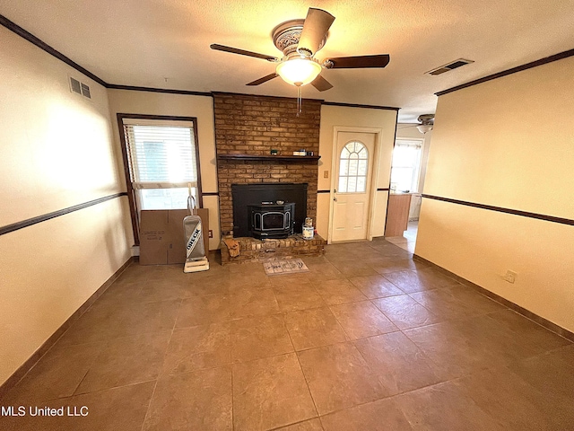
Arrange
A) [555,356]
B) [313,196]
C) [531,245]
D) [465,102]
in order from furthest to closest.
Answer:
[313,196], [465,102], [531,245], [555,356]

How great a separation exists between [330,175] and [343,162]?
0.34m

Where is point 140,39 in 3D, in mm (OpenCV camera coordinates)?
(-1187, -1419, 1841)

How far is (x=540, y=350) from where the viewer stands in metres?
1.84

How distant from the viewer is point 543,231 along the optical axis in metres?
2.11

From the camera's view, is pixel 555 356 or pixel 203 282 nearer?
pixel 555 356

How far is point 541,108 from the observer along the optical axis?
208cm

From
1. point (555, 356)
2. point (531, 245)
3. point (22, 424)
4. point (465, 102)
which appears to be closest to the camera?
point (22, 424)

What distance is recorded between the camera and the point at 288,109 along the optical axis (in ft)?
11.4

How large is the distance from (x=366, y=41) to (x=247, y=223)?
8.81 feet

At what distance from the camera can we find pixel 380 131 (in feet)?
13.1

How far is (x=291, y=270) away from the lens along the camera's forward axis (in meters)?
3.11

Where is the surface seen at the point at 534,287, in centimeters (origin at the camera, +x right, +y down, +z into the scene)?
(238, 69, 218)

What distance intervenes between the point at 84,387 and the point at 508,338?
3268mm

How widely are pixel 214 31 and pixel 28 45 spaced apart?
4.75 ft

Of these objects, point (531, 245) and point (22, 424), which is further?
point (531, 245)

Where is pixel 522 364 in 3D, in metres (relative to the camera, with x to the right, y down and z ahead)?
(1.77, 1.12, 1.71)

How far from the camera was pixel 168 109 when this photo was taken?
3102 mm

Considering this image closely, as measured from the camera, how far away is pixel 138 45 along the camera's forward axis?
192cm

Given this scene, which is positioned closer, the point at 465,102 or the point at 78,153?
the point at 78,153

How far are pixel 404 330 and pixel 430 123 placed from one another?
414cm

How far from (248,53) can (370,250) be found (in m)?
3.41

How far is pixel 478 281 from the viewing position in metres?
2.68
